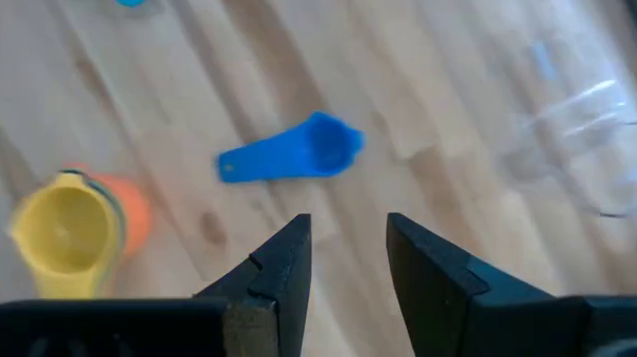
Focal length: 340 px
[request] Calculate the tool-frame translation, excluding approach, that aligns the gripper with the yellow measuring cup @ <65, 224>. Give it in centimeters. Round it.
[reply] 22cm left; 8cm down
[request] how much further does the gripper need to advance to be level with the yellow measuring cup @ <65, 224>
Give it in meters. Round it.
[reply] 0.14m
